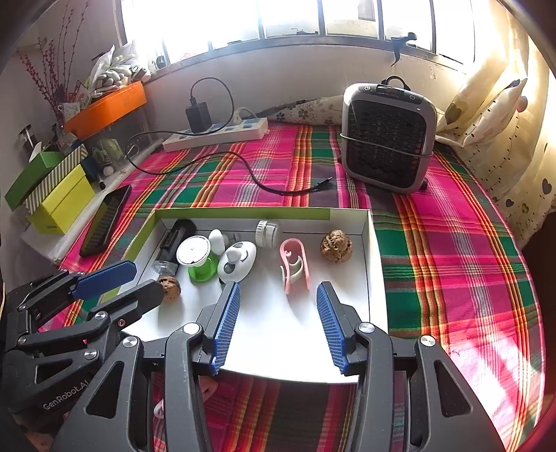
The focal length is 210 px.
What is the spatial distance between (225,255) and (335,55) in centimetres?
47.5

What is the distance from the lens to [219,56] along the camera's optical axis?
0.379 meters

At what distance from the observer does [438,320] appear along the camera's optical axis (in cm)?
13.5

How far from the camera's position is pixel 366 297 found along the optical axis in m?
0.163

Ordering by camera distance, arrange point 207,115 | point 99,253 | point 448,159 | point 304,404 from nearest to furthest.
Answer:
point 304,404 < point 99,253 < point 448,159 < point 207,115

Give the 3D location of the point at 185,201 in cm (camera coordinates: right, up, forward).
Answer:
(-13.1, 4.5, 28.7)

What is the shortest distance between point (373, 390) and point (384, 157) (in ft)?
0.797

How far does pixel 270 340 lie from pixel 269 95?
20.02 inches

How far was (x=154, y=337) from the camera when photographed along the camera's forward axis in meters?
0.157

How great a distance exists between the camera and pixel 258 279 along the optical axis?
0.621 ft

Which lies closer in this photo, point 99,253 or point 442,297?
point 442,297

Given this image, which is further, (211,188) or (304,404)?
(211,188)

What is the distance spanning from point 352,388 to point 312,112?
470 mm

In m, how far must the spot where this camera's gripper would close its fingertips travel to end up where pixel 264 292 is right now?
0.054

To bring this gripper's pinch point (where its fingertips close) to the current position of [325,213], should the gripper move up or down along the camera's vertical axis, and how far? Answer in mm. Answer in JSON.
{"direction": "up", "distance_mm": 55}

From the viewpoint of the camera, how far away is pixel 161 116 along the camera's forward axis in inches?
20.01

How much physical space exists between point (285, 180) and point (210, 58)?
416mm

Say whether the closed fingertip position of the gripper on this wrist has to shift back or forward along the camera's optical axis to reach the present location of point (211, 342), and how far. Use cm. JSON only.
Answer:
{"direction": "back", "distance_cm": 5.7}

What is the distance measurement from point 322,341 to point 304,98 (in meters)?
0.494

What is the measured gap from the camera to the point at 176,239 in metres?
0.208

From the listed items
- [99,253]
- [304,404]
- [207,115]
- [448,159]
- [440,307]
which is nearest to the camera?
[304,404]

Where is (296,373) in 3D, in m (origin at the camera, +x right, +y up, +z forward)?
(0.015, -0.102, 0.131)

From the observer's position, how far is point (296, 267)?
0.179 metres

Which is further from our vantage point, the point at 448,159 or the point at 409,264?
the point at 448,159

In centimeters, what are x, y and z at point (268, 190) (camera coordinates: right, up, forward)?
(-1.0, 5.6, 27.4)

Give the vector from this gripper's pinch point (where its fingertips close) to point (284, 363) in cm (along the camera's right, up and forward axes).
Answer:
(0.5, -6.0, 0.8)

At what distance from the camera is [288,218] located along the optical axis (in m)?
0.205
